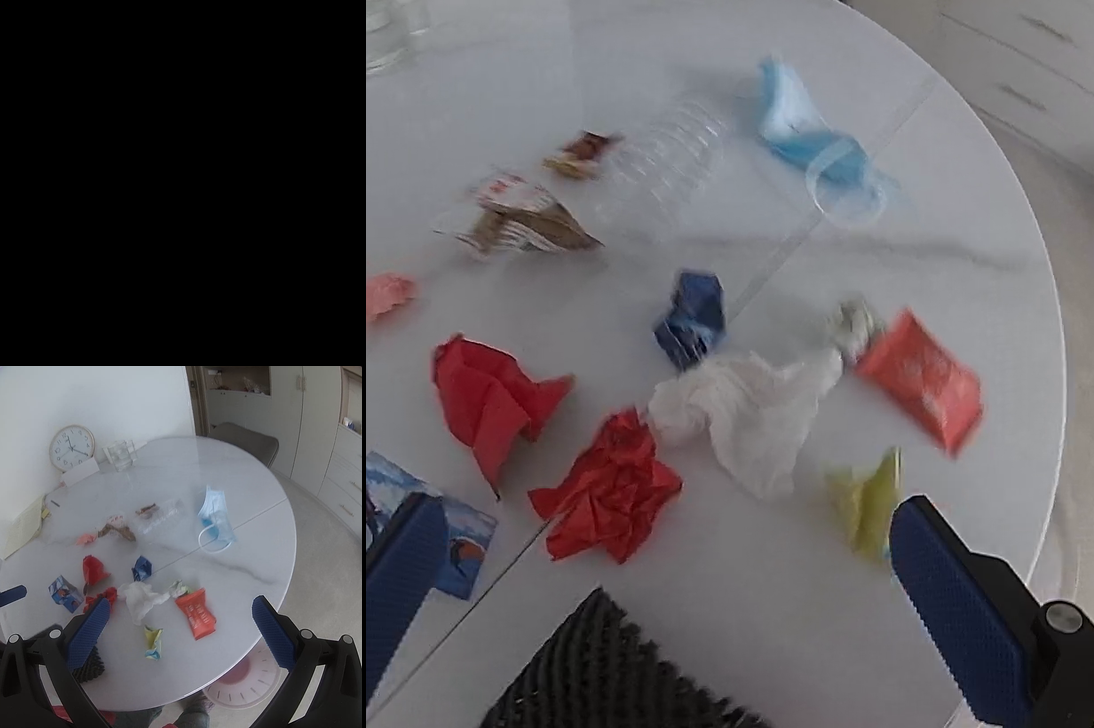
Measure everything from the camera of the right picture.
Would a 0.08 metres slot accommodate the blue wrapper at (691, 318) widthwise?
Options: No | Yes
Yes
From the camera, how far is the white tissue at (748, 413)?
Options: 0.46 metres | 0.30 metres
0.30 metres
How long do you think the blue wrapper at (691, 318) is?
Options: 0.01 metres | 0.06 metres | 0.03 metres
0.06 metres
